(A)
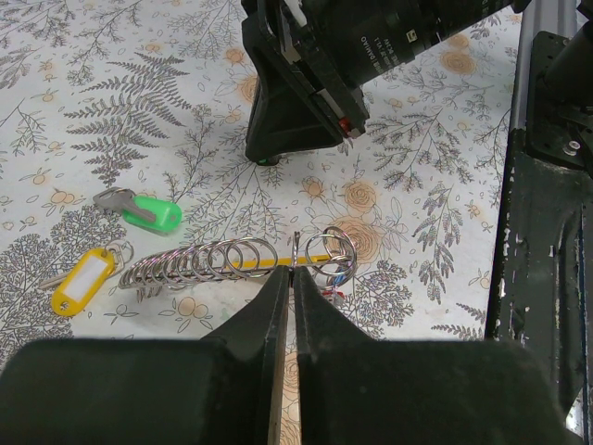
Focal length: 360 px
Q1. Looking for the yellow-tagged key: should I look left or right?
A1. left

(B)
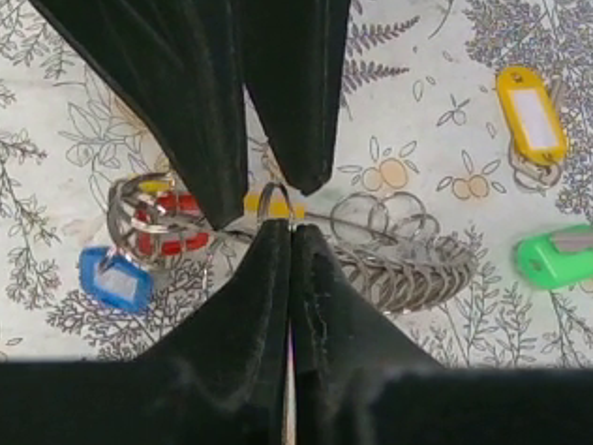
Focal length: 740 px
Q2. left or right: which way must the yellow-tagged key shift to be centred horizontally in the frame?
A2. left

